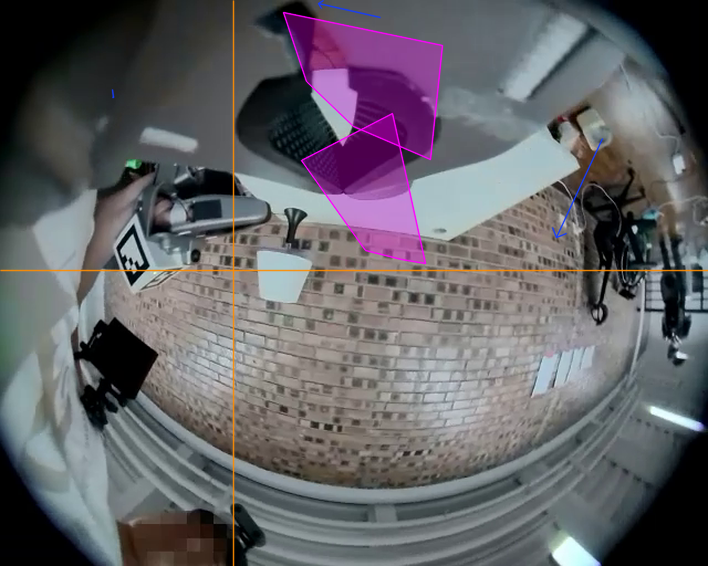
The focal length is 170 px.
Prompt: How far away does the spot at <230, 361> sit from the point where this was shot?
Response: about 72.6 cm

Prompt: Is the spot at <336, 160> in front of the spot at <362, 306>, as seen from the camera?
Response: yes

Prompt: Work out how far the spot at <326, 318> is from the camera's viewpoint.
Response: about 72.0 cm

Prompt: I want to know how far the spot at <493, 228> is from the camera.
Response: about 70.6 cm

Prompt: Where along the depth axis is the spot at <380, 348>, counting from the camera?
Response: about 70.4 cm

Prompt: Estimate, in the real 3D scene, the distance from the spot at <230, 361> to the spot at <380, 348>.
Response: about 78.6 cm

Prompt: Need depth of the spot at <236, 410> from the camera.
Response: about 71.3 cm

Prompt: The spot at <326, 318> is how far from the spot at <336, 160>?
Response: about 67.9 cm

